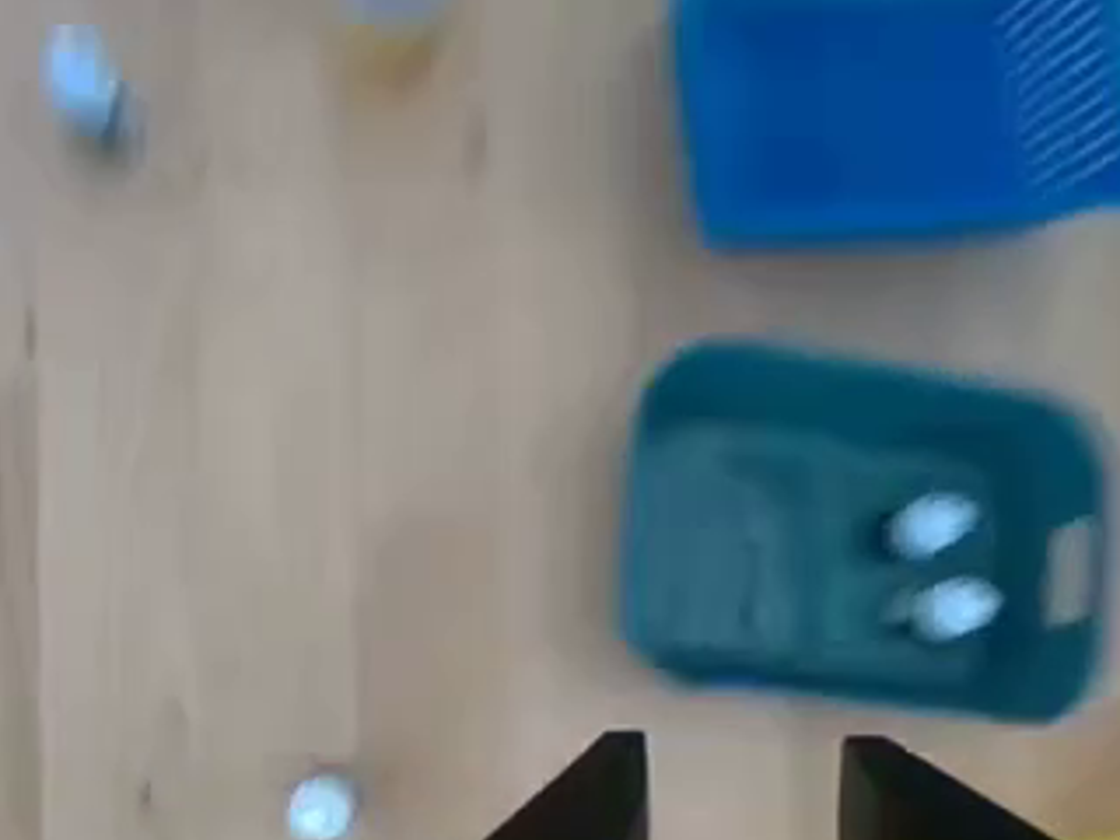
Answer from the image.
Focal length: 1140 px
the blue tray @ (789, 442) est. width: 0.111m
